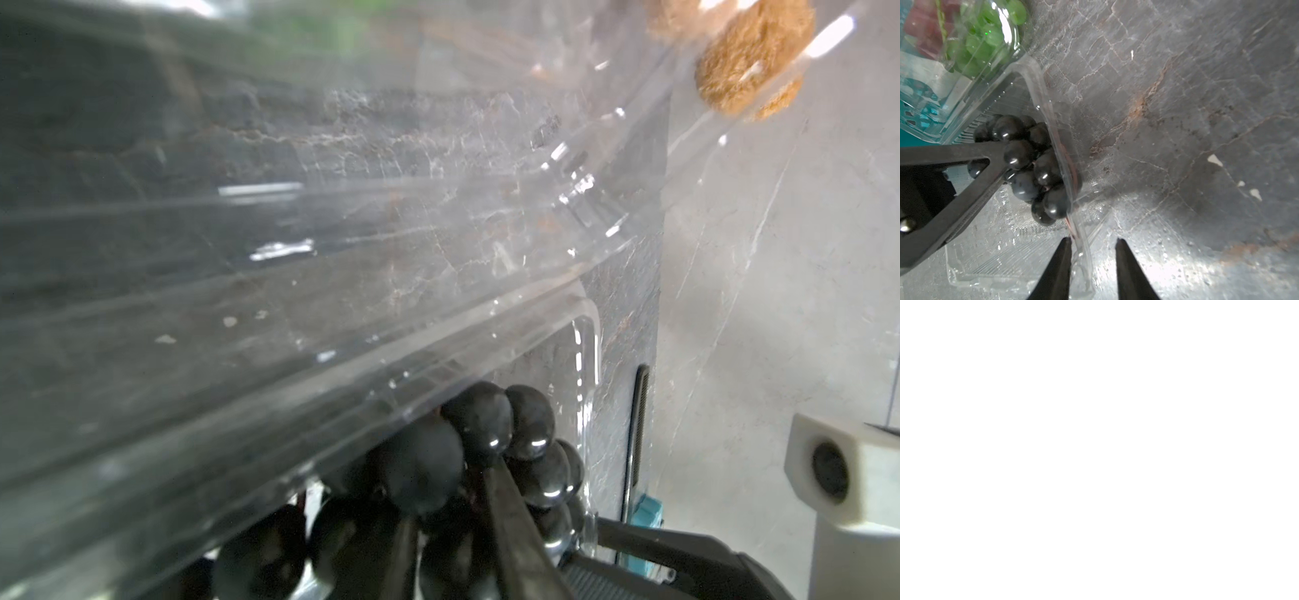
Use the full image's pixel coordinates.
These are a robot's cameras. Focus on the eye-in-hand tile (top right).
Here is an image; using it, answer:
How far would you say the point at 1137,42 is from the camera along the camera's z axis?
122 millimetres

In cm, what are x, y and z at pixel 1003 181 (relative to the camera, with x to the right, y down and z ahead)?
(-7.0, 2.1, 12.0)

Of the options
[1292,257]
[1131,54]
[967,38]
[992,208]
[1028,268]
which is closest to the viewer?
[1292,257]

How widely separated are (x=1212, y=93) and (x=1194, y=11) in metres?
0.05

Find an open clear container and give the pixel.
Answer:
[1000, 246]

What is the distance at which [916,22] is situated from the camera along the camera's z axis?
0.460 feet

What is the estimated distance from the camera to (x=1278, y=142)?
3.50 inches

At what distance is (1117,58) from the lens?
130mm

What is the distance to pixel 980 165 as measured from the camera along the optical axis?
0.12m

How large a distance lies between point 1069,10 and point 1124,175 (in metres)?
0.14

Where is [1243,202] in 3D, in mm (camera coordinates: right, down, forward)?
(81, 28, 96)

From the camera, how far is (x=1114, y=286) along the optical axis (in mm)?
138

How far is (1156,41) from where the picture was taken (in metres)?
0.12

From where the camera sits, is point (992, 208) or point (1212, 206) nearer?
point (1212, 206)

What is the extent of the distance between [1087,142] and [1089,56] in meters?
0.07

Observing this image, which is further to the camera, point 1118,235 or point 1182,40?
point 1118,235

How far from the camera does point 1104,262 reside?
142mm
